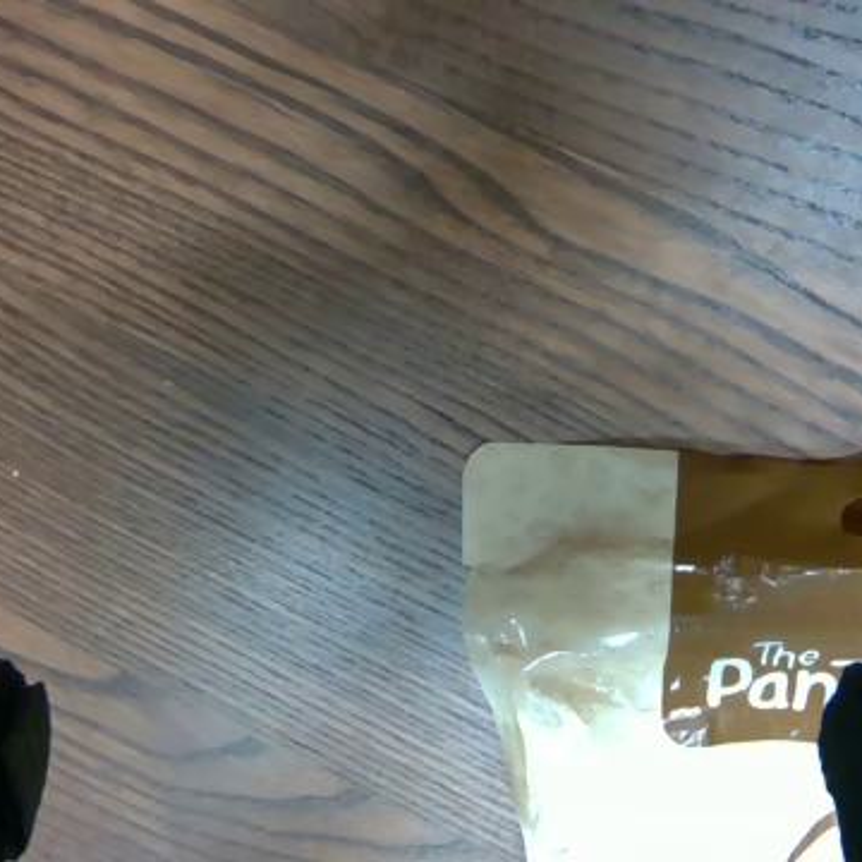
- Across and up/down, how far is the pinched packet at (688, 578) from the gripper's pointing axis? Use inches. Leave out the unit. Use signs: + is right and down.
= (2.2, 0.8)
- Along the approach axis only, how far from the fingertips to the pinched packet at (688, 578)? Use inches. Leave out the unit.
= 2.1
